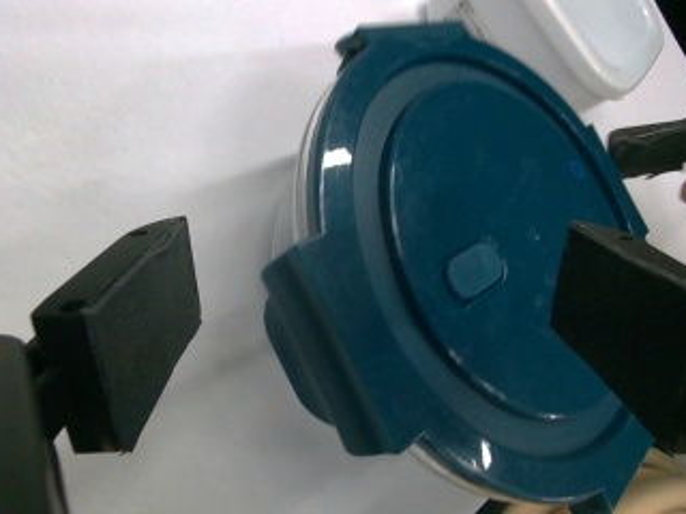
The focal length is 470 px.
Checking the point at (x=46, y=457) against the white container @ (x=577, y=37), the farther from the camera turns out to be the white container @ (x=577, y=37).
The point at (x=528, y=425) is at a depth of 12.0 centimeters.
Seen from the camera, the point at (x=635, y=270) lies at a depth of 8.0 centimeters.
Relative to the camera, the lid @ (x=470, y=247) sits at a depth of 12.6 centimeters.
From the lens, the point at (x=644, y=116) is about 39.5 centimeters away.
